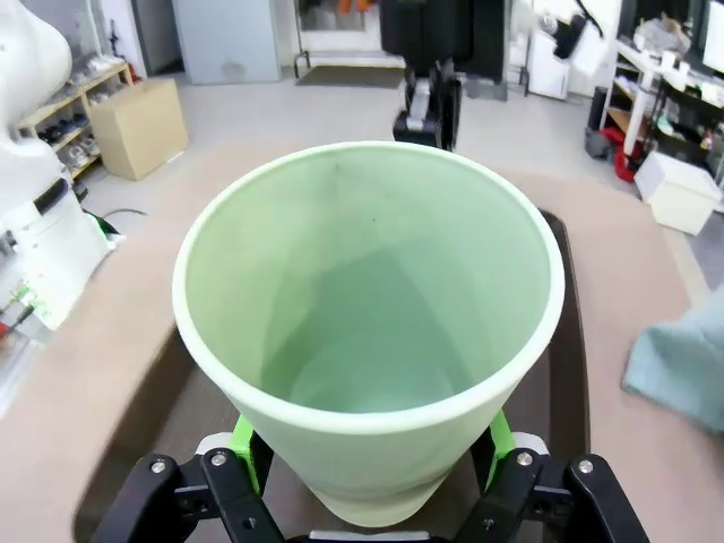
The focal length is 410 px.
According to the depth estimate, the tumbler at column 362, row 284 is 5.5 inches from the camera.
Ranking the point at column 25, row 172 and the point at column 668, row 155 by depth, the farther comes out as the point at column 668, row 155.
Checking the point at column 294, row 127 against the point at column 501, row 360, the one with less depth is the point at column 501, row 360.
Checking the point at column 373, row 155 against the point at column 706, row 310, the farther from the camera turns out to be the point at column 706, row 310.
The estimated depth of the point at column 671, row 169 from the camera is 65.4 inches.
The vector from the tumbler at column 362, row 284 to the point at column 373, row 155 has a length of 1.8 inches.
